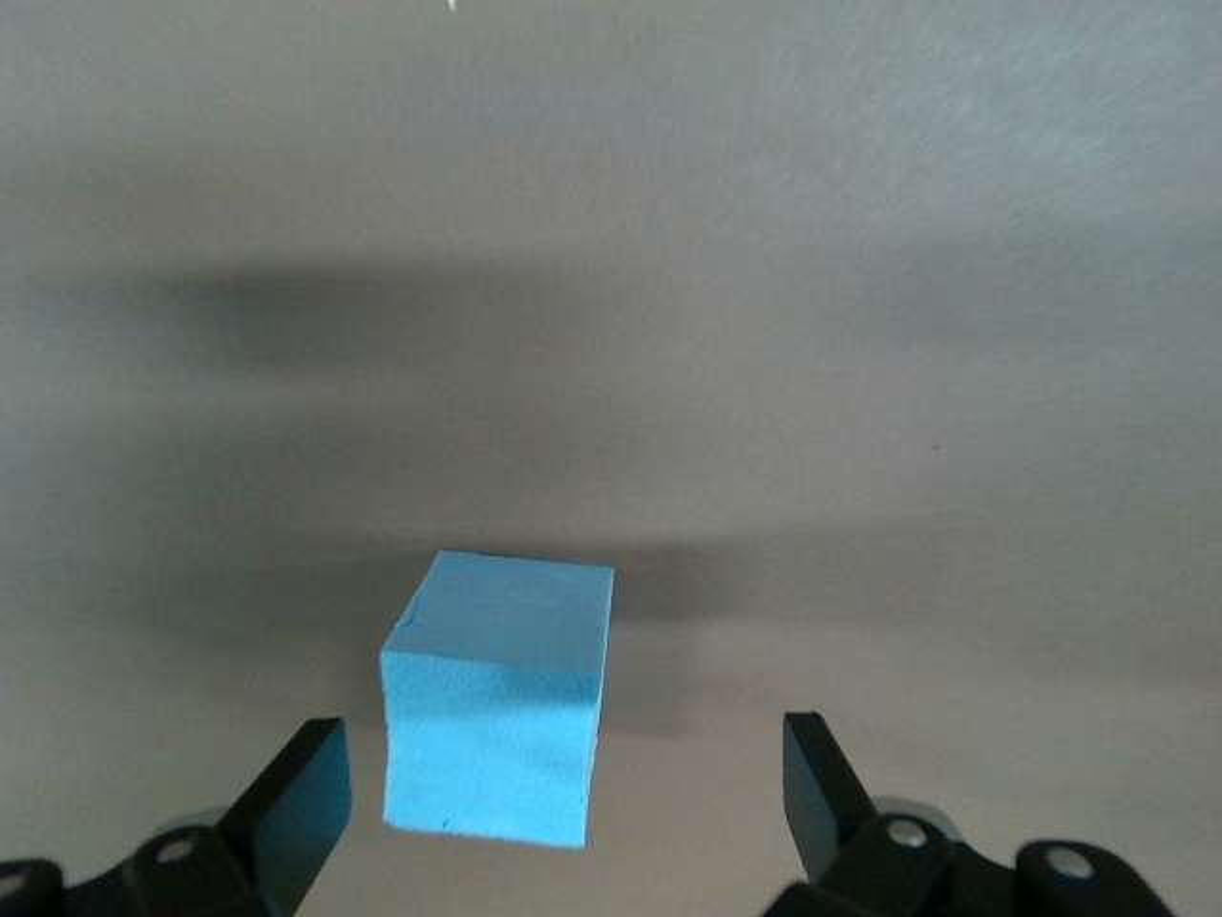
<question>Tell me the distance from the viewpoint to the blue block.
a. 38 cm b. 19 cm</question>
<answer>b</answer>
<question>How far does the blue block extend at its longest?
a. 15 cm b. 4 cm c. 8 cm d. 2 cm</question>
<answer>c</answer>
<question>What width must the gripper clear to close on the blue block?
a. 6 cm b. 4 cm</question>
<answer>a</answer>
